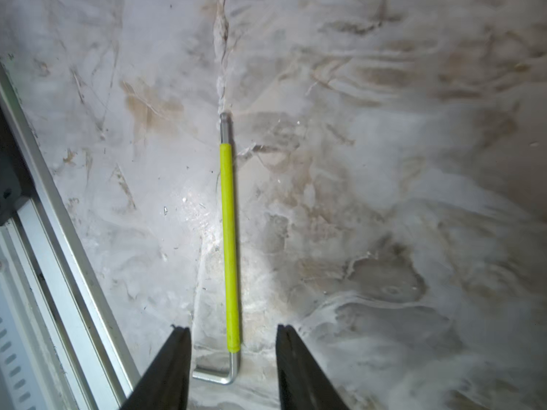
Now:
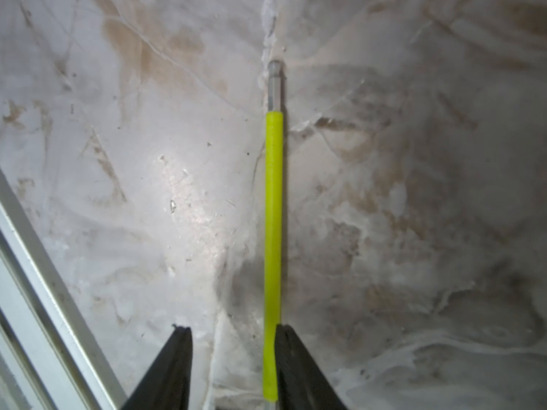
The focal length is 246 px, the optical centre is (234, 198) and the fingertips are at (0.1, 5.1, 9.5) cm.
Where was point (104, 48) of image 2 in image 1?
[125, 113]
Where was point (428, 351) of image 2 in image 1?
[344, 309]
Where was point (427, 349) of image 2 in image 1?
[343, 307]
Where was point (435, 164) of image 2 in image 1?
[331, 170]
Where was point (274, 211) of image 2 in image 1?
[227, 208]
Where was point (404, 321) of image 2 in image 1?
[325, 285]
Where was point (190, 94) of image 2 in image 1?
[175, 136]
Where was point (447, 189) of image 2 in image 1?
[341, 186]
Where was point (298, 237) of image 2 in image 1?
[247, 227]
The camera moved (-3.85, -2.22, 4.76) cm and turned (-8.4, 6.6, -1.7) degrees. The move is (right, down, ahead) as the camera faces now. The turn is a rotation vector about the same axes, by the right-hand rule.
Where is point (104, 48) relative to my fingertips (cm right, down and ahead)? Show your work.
Match in image 1: (125, 113)
Lens distortion: small
Corrected for the turn = (125, 113) rotated by (8.4, -6.6, 1.7) degrees = (83, 59)
Shift in x = 83 − 104 = -21 px
Pixels from centre = 83 − 234 = -151 px
Depth = (focal length × move right − pixels from centre × move ahead) ÷ shift = (246 × (-3.85) − (-151) × 4.76) ÷ (-21) = (-947.1 − (-718.76)) ÷ (-21) = -228.34 ÷ (-21) = 10.9 cm
Right of the camera ≈ -5.8 cm
Down from the camera ≈ -6.2 cm
From the fingertips = (right, down, depth) − fingertips = (-5.8, -6.2, 10.9) − (0.1, 5.1, 9.5) = (-5.9, -11.3, 1.4) cm
Between the fingers? no
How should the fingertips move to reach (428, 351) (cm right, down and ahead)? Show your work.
Match in image 1: (344, 309)
Lens distortion: small
Corrected for the turn = (344, 309) rotated by (8.4, -6.6, 1.7) degrees = (304, 267)
Shift in x = 304 − 428 = -124 px
Pixels from centre = 304 − 234 = 70 px
Depth = (focal length × move right − pixels from centre × move ahead) ÷ shift = (246 × (-3.85) − 70 × 4.76) ÷ (-124) = (-947.1 − 333.2) ÷ (-124) = -1280.3 ÷ (-124) = 10.3 cm
Right of the camera ≈ 8.1 cm
Down from the camera ≈ 6.0 cm
From the fingertips = (right, down, depth) − fingertips = (8.1, 6.0, 10.3) − (0.1, 5.1, 9.5) = (8.0, 0.9, 0.8) cm
Between the fingers? no
